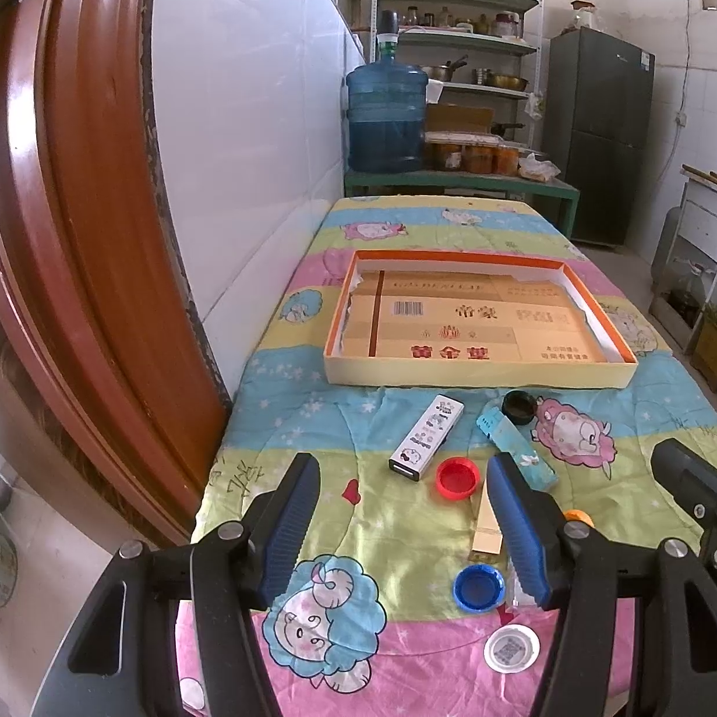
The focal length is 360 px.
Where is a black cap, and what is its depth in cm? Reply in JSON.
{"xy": [519, 408], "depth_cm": 28.9}
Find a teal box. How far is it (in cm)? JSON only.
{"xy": [516, 442], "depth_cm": 25.8}
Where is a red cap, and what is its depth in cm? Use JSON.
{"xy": [457, 477], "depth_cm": 24.6}
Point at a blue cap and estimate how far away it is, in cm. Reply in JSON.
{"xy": [477, 587], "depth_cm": 18.2}
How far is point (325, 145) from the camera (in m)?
0.683
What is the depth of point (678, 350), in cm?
122.1
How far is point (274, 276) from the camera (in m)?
0.421
